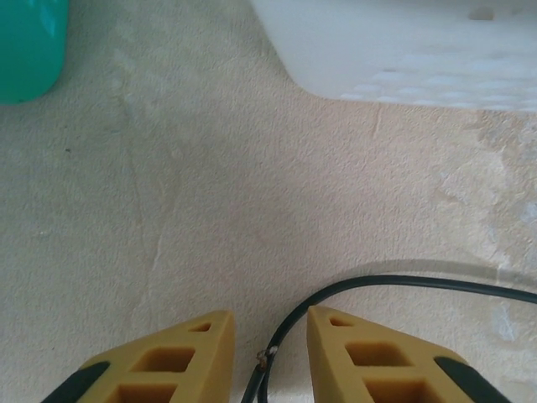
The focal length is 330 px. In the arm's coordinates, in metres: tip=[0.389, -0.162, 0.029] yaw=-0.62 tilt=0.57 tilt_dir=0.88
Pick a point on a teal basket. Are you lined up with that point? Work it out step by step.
Teal basket: pixel (32, 24)
Spot straight below the gripper: (266, 309)
Error right in the picture: about -0.063 m
Error up in the picture: about 0.078 m
Picture right, in the arm's axes = (cos(yaw), sin(yaw)) = (cos(-0.62), sin(-0.62)) = (0.814, -0.581)
Picture up, in the arm's axes = (-sin(yaw), cos(yaw)) = (0.581, 0.814)
Move = error right * picture right + error up * picture up = -0.063 * (0.814, -0.581) + 0.078 * (0.581, 0.814) = (-0.006, 0.100) m
New position = tip + move = (0.389, -0.162) + (-0.006, 0.100) = (0.383, -0.062) m
Length of the move = sqrt((-0.006)^2 + 0.100^2) = 0.100 m
Lined up (within 0.02 m)? 0.100 >= 0.02, so no
